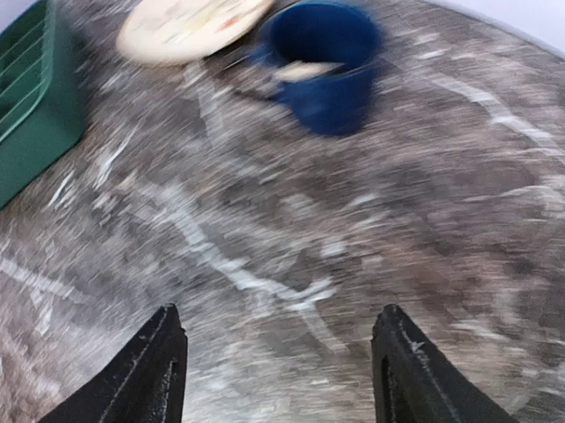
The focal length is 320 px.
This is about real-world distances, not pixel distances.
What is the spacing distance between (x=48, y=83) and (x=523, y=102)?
45.2 cm

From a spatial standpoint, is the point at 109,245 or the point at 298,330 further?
the point at 109,245

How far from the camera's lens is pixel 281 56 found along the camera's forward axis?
214mm

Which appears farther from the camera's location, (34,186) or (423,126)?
(34,186)

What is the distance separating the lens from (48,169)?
300mm

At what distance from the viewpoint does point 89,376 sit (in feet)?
0.741

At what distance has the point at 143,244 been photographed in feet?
0.830

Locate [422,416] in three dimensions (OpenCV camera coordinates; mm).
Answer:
(27, 40, 49)

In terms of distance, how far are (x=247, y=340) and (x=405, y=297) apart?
118mm

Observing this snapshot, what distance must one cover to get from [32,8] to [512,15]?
647mm

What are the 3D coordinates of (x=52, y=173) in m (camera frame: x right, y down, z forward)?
(-0.261, -0.043, 0.297)

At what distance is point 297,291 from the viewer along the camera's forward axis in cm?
22.5

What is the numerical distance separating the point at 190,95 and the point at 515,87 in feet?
1.072

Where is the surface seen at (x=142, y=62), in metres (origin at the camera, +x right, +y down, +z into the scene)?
(-0.162, -0.173, 0.319)

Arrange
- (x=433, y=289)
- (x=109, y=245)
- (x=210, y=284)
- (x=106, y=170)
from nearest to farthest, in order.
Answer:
(x=433, y=289), (x=210, y=284), (x=109, y=245), (x=106, y=170)

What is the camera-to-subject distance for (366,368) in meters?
0.201

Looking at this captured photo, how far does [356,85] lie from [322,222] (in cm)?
10.1

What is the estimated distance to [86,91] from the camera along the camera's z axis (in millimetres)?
324

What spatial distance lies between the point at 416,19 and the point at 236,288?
0.324m

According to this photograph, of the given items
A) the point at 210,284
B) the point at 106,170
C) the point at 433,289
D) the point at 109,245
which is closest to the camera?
the point at 433,289

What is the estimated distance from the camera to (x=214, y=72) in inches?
11.62

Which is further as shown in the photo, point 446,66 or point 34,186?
point 34,186

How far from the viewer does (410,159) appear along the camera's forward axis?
240 mm
